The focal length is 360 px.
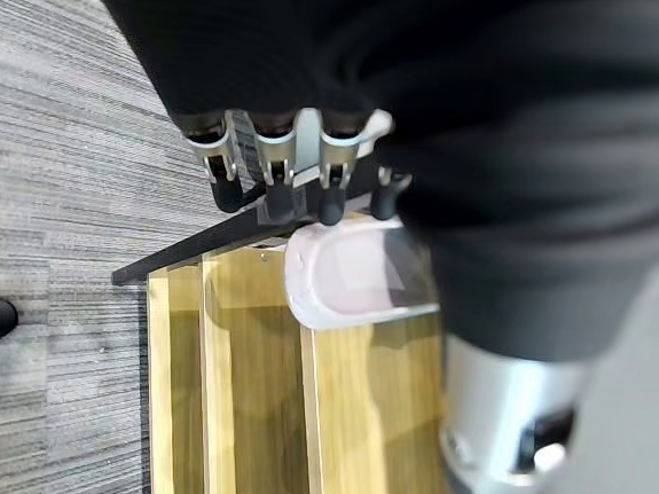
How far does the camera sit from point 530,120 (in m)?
0.044

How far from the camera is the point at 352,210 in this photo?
25.4cm

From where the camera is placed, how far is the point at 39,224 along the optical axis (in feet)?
1.802

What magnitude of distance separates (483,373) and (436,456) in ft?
1.313

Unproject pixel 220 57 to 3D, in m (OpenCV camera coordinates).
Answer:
(-0.020, -0.034, 0.069)

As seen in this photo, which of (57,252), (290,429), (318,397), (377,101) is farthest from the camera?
(57,252)

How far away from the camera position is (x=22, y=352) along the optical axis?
0.507 m

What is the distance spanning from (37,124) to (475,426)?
2.389 feet

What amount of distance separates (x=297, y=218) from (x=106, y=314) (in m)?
0.488

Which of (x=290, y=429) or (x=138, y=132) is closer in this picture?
(x=290, y=429)

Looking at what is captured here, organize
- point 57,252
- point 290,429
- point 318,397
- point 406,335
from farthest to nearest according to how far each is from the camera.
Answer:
1. point 57,252
2. point 290,429
3. point 406,335
4. point 318,397

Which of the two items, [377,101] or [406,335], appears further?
[406,335]

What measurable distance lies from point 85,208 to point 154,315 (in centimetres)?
21.3

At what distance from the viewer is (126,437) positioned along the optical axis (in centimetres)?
57.6

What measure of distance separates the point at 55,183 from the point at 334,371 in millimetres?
544

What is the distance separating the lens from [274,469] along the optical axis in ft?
1.437

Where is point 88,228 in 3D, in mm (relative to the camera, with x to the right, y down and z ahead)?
(-388, -28, 591)

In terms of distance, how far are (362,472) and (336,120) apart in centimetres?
31.7

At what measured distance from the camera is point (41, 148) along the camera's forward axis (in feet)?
1.866

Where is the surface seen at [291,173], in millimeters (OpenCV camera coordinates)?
(-17, -33, 167)

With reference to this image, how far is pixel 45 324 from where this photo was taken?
530 millimetres

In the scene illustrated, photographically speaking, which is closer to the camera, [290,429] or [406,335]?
[406,335]

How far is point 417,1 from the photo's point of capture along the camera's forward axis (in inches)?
1.81
